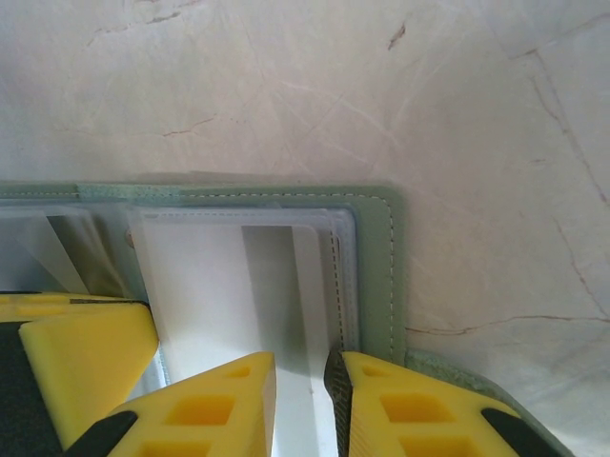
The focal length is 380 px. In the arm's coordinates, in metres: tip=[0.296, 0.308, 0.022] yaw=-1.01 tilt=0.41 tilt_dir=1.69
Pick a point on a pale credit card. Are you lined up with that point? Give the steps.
Pale credit card: at (214, 287)
Going straight down, the gripper lands at: (317, 352)
Gap right in the picture ≈ -0.030 m
Gap up in the picture ≈ 0.015 m
Picture right, in the arm's axes = (cos(yaw), sin(yaw)) = (cos(-1.01), sin(-1.01)) = (0.532, -0.847)
Picture up, in the arm's axes = (-sin(yaw), cos(yaw)) = (0.847, 0.532)
Move = gap right × picture right + gap up × picture up = -0.030 × (0.532, -0.847) + 0.015 × (0.847, 0.532) = (-0.003, 0.033) m
New position = tip + move = (0.296, 0.308) + (-0.003, 0.033) = (0.293, 0.341) m
Distance to move = √((-0.003)² + 0.033²) = 0.033 m
Lined up (within 0.02 m)? 0.033 ≥ 0.02, so no
